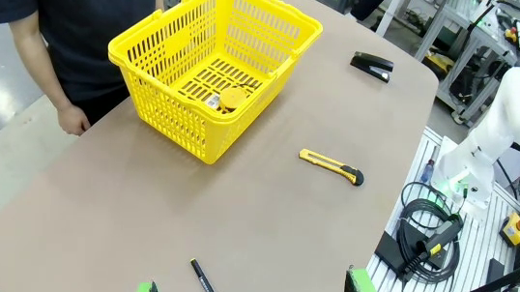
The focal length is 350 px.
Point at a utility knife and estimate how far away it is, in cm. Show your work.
Location: (332, 166)
Edges: (300, 149), (363, 181)
Span in pixels = sqrt((363 - 300)^2 + (181 - 149)^2) = 71 px
True span ≈ 14.6 cm
Depth = focal length * true span / span in pixels = 350 * 14.6 / 71 = 72.0 cm
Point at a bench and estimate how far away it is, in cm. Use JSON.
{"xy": [213, 217], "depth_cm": 61.6}
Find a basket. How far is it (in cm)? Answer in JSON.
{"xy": [164, 108], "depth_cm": 57.5}
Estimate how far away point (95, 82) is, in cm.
80.3
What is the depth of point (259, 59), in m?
0.768
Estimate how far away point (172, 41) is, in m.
0.657
